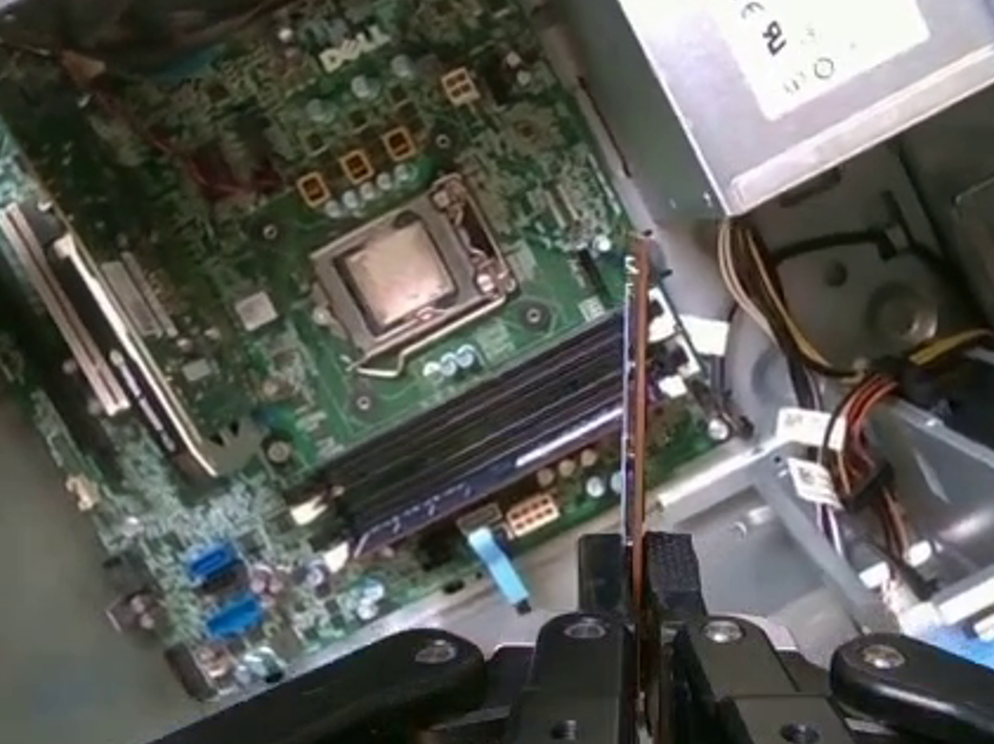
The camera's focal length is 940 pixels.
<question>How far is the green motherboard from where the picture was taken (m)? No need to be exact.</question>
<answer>approx. 0.36 metres</answer>
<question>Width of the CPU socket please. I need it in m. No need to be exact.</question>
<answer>approx. 0.07 metres</answer>
